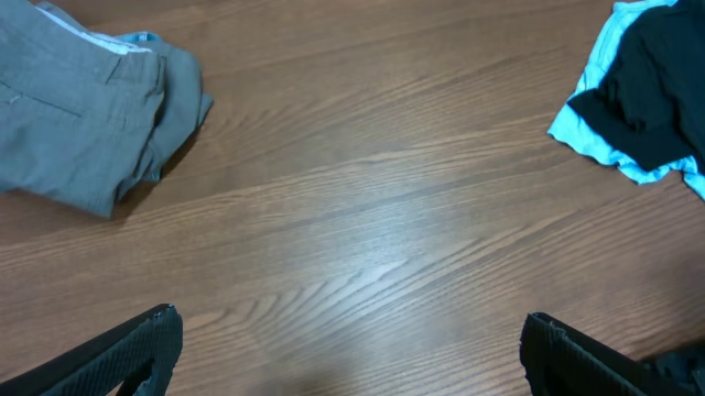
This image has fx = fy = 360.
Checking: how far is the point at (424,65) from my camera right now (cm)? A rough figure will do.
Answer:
60
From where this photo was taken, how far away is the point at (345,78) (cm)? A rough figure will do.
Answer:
59
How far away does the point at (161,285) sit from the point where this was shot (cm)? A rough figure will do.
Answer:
47
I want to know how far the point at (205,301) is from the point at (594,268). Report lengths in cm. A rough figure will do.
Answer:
53
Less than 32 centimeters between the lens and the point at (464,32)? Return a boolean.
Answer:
false
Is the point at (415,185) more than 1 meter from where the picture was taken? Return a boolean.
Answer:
false
